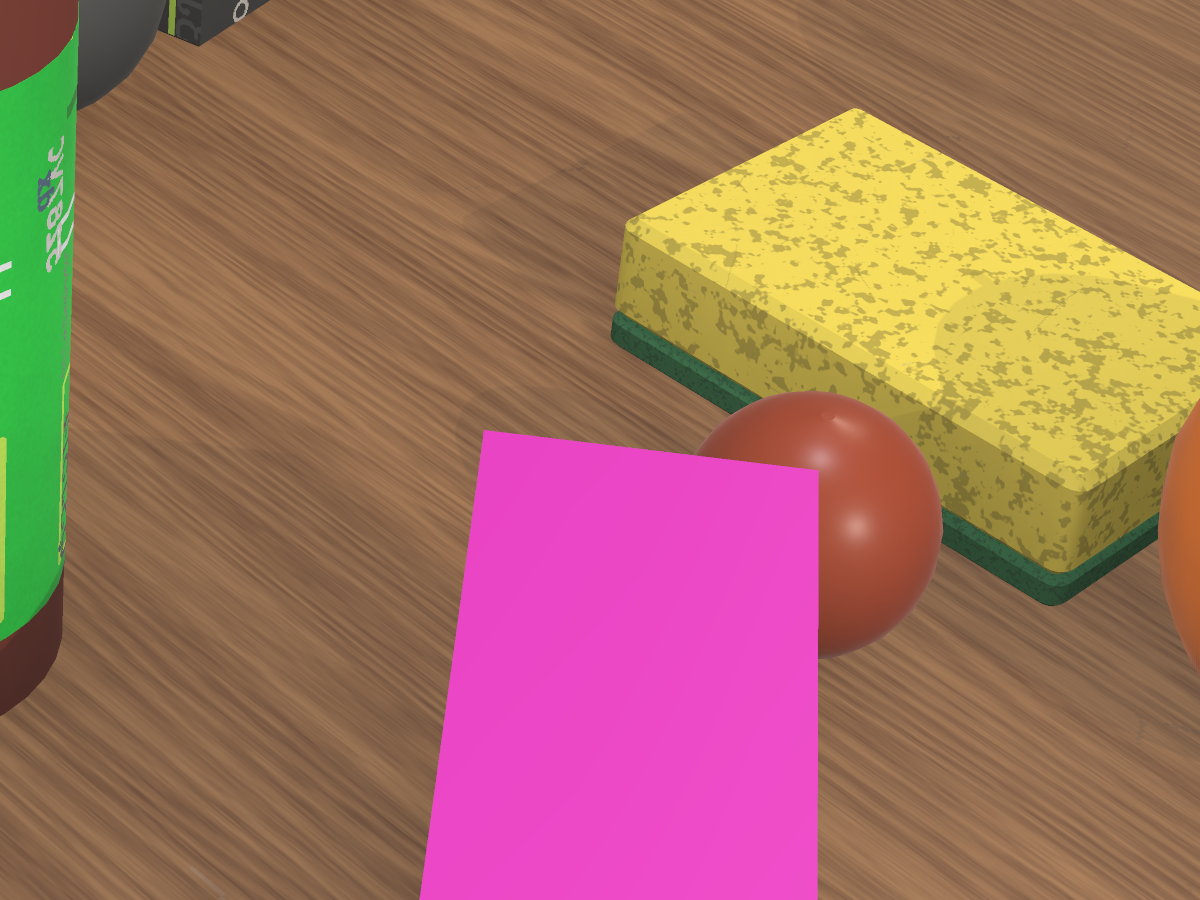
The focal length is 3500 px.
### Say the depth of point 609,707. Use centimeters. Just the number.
44.8

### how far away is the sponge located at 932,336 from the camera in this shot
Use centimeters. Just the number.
59.7

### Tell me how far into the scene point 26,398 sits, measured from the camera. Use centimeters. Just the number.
50.3

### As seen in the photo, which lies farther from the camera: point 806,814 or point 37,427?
point 37,427

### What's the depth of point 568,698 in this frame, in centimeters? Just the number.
44.9

